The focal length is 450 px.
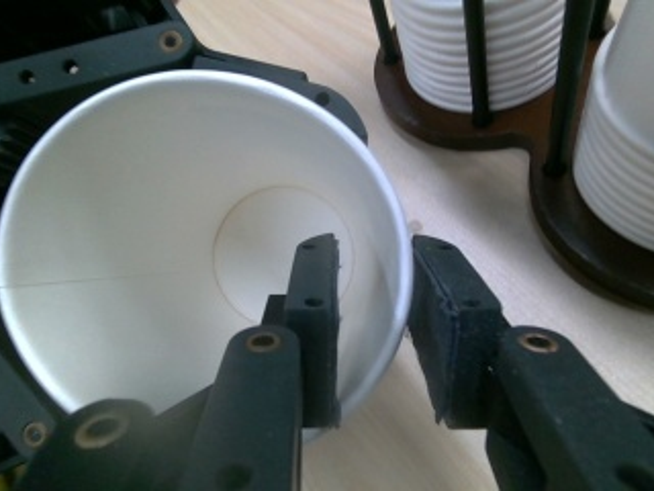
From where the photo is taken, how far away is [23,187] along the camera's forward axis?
8.7 cm

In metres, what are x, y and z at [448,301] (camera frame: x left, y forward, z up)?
(-0.020, 0.074, -0.009)

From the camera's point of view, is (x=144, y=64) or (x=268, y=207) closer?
(x=144, y=64)

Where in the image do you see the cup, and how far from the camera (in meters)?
(137, 236), 0.106 meters

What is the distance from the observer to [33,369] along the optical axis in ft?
0.261

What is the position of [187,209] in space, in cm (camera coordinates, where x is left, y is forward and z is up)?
(3.6, 11.4, 0.9)

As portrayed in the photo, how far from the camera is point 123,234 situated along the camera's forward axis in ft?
0.346

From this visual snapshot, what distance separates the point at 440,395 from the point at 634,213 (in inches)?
3.97

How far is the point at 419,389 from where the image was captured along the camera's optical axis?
15.7 cm

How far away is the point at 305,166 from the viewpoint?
11.5 cm

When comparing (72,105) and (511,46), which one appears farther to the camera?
(511,46)

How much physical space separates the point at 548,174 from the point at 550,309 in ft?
0.168

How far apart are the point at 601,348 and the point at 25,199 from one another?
16.6 cm

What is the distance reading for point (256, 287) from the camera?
0.140 meters

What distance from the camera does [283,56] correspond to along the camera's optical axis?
0.271 m

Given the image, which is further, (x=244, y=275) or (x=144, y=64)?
(x=244, y=275)

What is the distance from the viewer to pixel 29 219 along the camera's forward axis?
9.1cm
